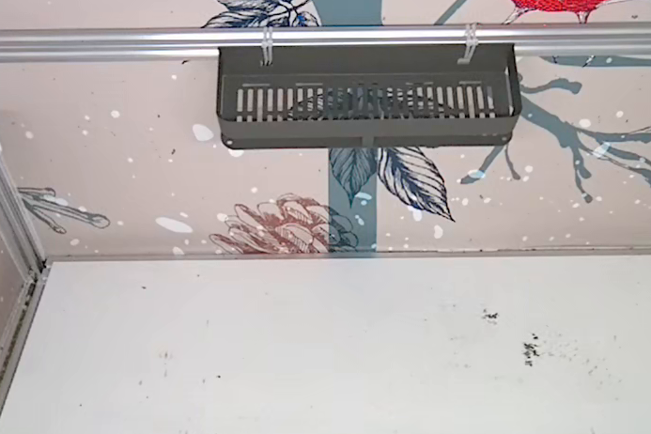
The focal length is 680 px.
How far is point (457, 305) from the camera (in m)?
1.173
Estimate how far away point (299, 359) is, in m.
1.107
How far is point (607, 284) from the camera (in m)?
1.205
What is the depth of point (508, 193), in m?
1.202
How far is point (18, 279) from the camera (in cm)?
129.6
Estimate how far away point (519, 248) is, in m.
1.295
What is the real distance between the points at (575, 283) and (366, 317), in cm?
38.1
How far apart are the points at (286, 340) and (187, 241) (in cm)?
30.3
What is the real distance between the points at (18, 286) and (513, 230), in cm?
93.2
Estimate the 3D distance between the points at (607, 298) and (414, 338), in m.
0.357
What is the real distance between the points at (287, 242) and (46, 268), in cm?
45.6
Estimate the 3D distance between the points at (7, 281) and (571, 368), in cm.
99.3
